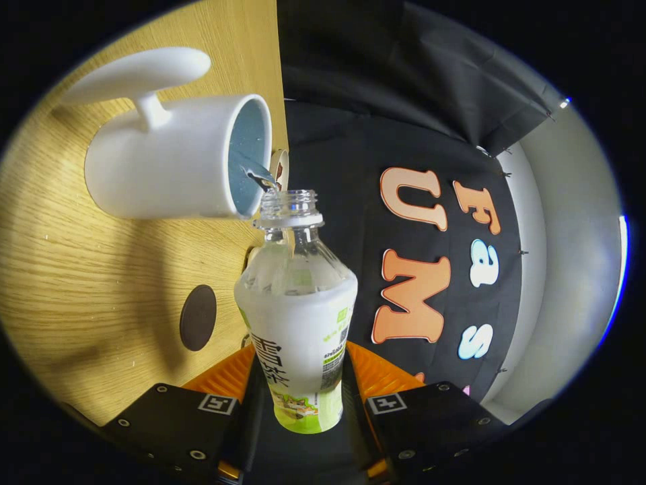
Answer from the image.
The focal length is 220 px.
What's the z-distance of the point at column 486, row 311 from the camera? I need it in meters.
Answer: Depth: 0.74 meters.
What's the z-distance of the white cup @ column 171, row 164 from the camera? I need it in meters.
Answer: Depth: 0.05 meters.
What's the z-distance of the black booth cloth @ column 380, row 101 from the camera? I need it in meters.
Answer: Depth: 0.79 meters.
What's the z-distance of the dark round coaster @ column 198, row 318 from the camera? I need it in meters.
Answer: Depth: 0.22 meters.
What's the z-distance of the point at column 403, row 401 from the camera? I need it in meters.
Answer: Depth: 0.06 meters.
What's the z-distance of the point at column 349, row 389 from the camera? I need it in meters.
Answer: Depth: 0.09 meters.
